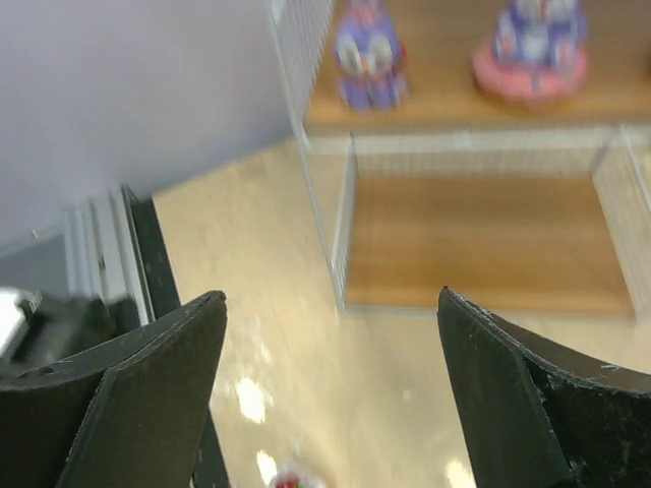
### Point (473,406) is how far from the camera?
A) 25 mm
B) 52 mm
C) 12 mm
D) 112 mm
D

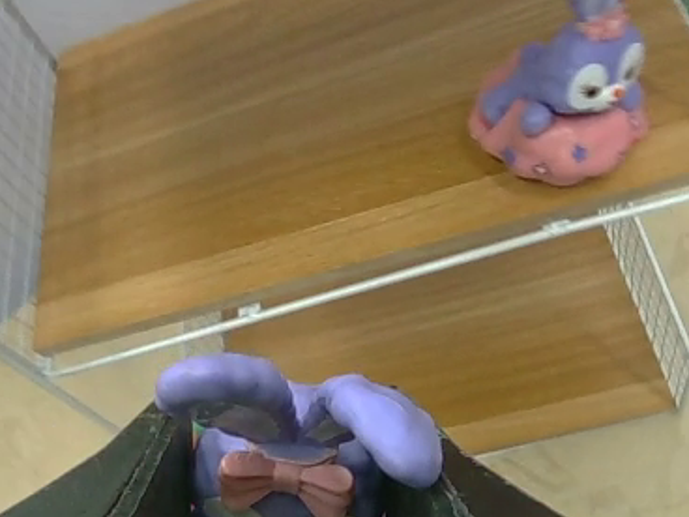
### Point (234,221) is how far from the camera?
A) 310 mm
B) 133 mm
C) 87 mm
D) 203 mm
A

